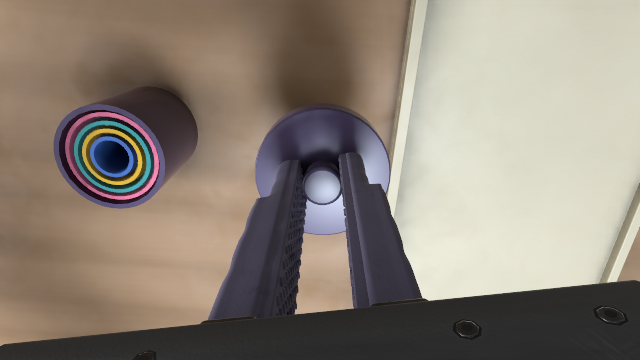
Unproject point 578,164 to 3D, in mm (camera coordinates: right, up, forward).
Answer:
(195, 12, 297)

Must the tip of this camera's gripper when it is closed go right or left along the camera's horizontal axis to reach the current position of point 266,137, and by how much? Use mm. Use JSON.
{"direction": "left", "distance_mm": 29}

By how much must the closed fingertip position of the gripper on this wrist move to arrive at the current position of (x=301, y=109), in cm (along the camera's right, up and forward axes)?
(-1.1, 3.5, -0.6)

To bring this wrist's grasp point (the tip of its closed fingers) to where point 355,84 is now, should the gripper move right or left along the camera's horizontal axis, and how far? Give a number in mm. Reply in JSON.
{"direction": "right", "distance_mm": 24}

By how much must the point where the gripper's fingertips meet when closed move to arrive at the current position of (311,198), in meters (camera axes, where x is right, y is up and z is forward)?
(-0.006, -0.010, -0.010)

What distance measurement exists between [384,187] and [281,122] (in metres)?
0.065

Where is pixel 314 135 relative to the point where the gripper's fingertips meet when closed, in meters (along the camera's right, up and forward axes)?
(-0.004, 0.022, -0.007)

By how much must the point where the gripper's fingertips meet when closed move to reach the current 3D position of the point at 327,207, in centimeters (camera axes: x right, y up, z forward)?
(0.3, -1.6, 0.9)

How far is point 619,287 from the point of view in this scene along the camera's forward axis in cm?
7.3

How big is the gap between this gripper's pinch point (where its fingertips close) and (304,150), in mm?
17

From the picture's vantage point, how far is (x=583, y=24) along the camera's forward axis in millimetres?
261

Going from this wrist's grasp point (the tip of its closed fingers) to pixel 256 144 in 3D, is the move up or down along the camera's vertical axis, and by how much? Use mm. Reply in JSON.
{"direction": "up", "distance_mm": 26}

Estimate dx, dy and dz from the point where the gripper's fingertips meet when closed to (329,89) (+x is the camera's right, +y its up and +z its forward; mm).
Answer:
(6, 65, 79)

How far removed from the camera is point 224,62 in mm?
281

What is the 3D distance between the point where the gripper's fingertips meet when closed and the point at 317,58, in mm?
111

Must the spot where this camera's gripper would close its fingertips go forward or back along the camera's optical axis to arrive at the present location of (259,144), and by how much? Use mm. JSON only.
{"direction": "forward", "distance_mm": 95}

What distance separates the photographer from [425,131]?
0.289m

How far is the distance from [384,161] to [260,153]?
65mm

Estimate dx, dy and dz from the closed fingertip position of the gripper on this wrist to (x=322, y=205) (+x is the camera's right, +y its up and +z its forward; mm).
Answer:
(0, -15, 8)

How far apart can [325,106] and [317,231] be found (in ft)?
0.230
